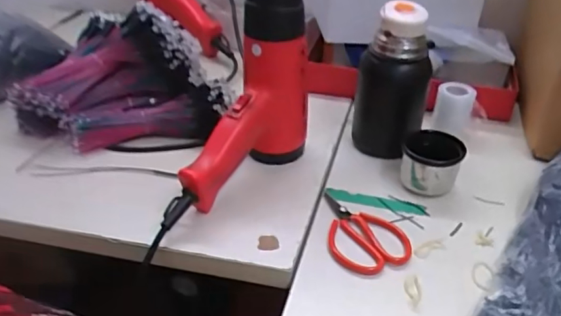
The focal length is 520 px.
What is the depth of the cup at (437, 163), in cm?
59.0
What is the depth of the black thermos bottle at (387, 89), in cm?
61.9
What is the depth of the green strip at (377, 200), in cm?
58.8
